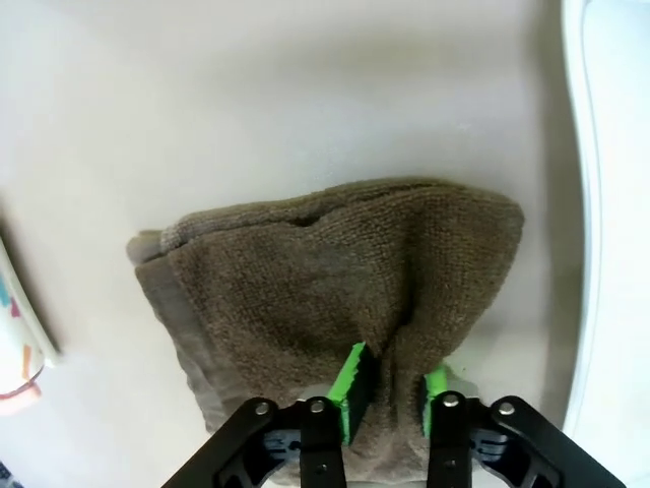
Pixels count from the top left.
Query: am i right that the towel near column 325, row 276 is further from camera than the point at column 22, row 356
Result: No
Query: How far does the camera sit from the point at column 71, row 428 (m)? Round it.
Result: 0.24 m.
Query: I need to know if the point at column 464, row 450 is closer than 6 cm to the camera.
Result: No
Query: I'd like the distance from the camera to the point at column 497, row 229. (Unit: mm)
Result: I'd estimate 119 mm.
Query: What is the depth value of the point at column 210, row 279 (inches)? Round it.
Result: I'd say 6 in.
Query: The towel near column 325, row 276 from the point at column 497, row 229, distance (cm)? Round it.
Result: Best guess: 6 cm.
